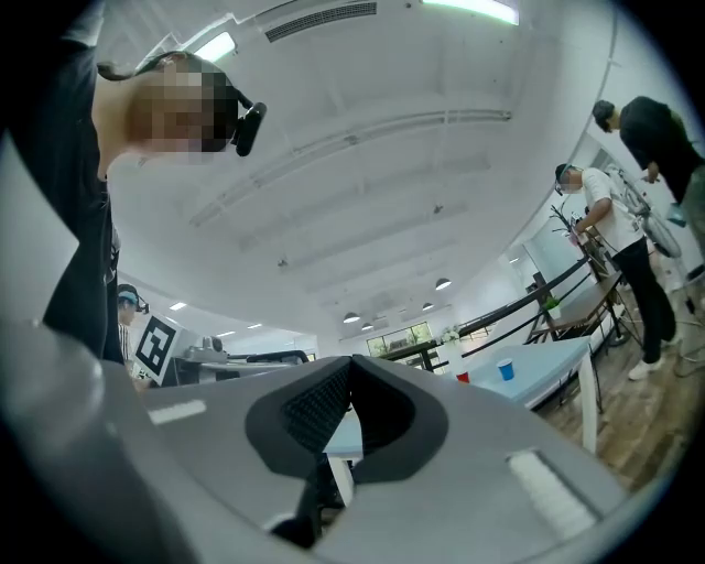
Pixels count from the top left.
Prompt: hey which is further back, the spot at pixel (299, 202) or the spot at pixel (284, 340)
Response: spot at pixel (284, 340)

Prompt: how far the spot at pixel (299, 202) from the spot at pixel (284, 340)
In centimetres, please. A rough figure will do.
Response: 562

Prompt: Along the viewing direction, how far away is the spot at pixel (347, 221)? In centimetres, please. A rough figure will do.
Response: 334

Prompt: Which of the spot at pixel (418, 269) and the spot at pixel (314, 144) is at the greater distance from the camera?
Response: spot at pixel (418, 269)

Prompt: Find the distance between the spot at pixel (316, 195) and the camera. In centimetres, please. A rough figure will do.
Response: 261

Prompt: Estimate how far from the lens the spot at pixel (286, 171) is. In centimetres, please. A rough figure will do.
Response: 192

